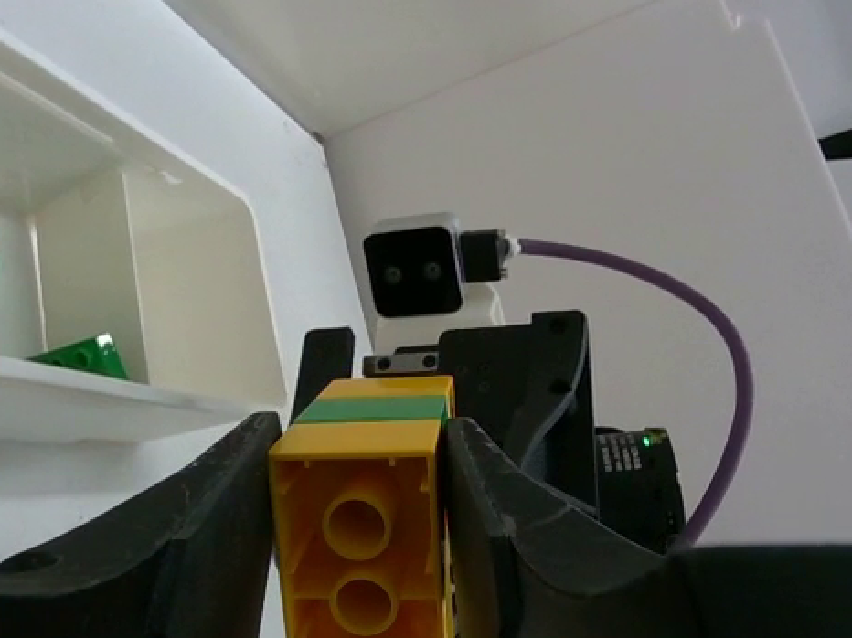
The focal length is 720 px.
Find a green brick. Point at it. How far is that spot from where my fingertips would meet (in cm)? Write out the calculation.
Where the fingertips would meet: pixel (372, 432), depth ~ 14.9 cm
Green brick: pixel (386, 408), depth ~ 15.0 cm
Forward = object depth - fingertip depth = 15.0 - 14.9 = 0.1 cm
Right of the fingertips ~ 0.3 cm
Down from the fingertips ~ -0.5 cm
Total distance = sqrt(forward**2 + right**2 + down**2) = sqrt(0.1**2 + 0.3**2 + (-0.5)**2) = 0.6 cm
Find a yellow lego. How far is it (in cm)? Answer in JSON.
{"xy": [353, 467], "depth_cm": 13.0}
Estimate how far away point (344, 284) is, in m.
0.83
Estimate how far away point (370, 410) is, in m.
0.15
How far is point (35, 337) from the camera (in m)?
0.36
